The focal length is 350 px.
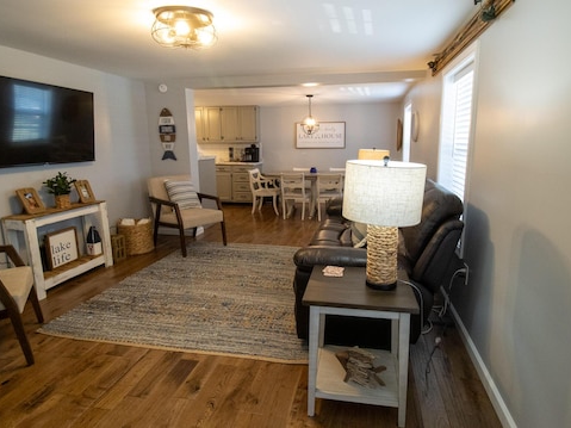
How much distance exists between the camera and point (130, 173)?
4.62 meters

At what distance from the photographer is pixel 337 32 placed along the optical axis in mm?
2635

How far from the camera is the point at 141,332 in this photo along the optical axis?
2.45 meters

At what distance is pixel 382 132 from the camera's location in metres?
7.51

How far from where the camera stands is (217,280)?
334cm

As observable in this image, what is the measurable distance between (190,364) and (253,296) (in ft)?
3.13

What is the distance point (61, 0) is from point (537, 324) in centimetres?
287

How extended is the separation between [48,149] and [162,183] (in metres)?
1.37

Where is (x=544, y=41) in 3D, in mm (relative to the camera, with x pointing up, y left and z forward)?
(673, -1009, 1364)

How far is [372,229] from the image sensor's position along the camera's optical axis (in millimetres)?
1667

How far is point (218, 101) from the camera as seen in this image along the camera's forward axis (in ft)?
23.0

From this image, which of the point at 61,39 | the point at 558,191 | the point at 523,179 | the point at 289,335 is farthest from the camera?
the point at 61,39

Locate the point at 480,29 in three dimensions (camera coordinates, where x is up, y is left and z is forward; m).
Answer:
(1.11, -1.17, 2.10)

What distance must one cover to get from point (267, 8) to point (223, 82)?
244 cm

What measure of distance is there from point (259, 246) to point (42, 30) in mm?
2894

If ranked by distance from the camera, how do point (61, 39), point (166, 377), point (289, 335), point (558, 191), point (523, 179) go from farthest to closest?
1. point (61, 39)
2. point (289, 335)
3. point (166, 377)
4. point (523, 179)
5. point (558, 191)

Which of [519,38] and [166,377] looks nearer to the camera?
[519,38]

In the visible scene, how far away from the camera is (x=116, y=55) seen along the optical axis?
130 inches

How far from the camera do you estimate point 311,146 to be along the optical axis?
25.7 feet

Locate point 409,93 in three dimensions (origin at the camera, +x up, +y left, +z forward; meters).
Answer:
(1.86, -1.92, 5.45)

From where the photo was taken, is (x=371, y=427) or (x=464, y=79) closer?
(x=371, y=427)

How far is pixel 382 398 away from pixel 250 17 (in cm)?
230

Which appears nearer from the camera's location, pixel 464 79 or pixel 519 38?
pixel 519 38
